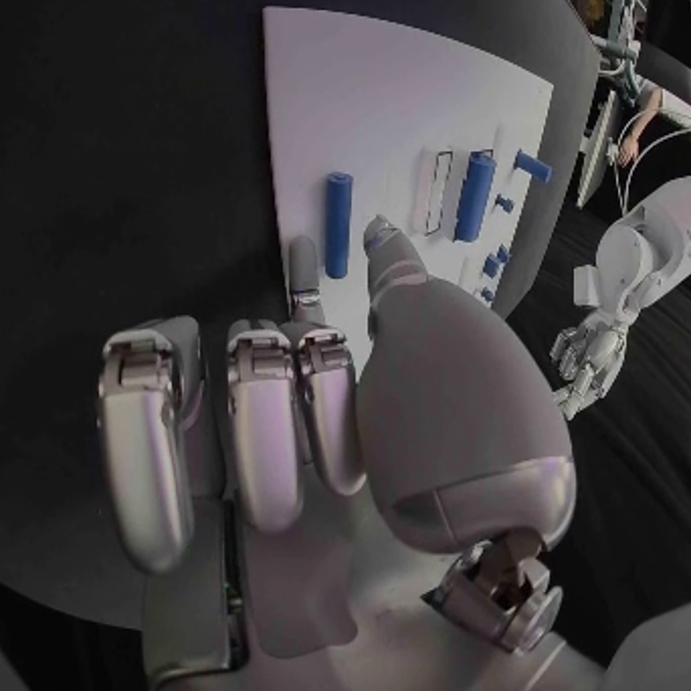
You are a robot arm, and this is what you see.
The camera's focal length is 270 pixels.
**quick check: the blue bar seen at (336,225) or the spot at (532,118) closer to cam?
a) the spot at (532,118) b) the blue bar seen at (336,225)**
b

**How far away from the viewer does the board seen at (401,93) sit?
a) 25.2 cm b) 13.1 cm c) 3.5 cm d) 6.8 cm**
b

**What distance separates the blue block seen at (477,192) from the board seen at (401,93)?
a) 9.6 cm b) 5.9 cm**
a

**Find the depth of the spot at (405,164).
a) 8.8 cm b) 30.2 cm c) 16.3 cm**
c

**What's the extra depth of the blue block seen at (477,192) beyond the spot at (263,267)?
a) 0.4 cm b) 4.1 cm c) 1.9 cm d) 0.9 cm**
b

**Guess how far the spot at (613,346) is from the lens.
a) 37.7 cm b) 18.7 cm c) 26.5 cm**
c

